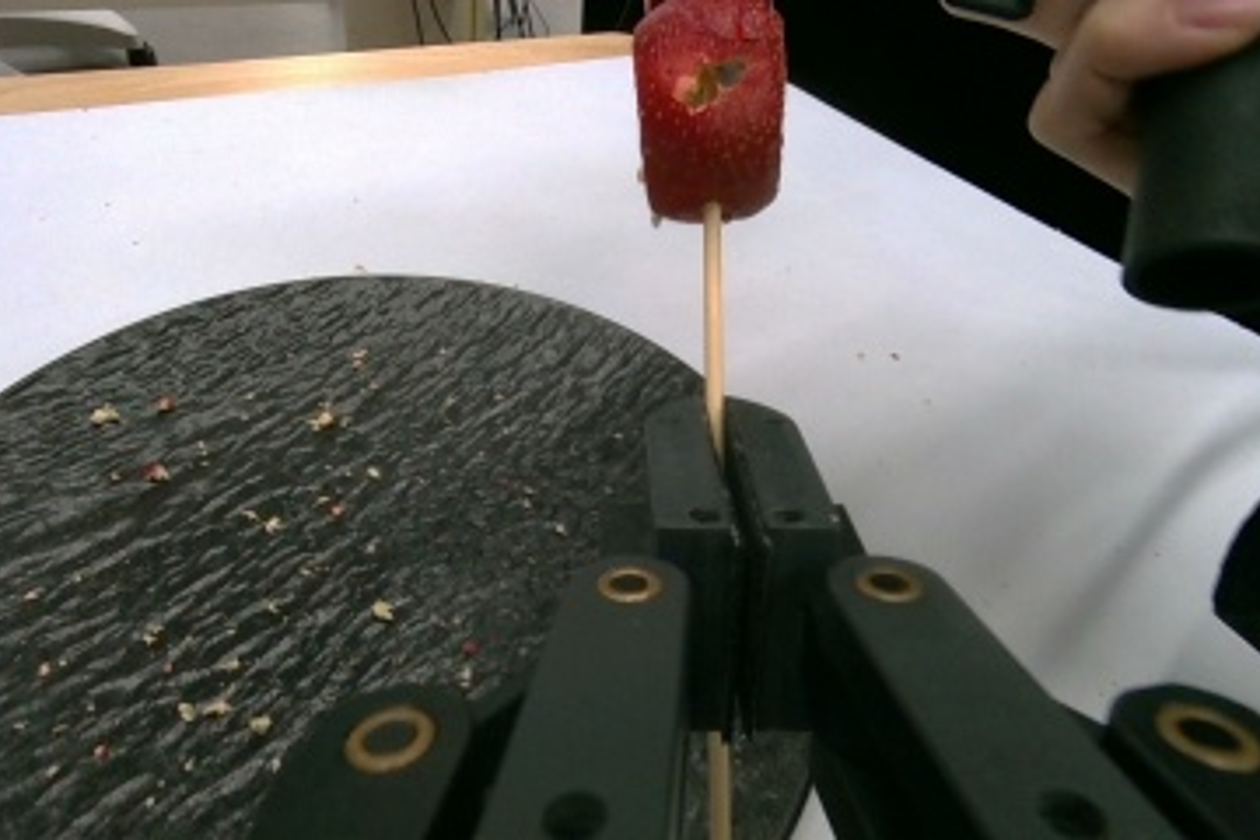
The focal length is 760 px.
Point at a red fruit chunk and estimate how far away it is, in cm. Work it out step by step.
Position in the image: (705, 43)
Endpoints: (638, 110), (782, 110)
Apparent size = 782 − 638 = 144 px
Physical size ≈ 1.9 cm
Distance from the camera = focal length × physical size / apparent size = 760 × 1.9 / 144 = 10.0 cm
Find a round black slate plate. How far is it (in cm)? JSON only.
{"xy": [113, 596], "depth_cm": 16.3}
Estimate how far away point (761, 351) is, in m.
0.289
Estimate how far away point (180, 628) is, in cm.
16.2
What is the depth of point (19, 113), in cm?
35.1
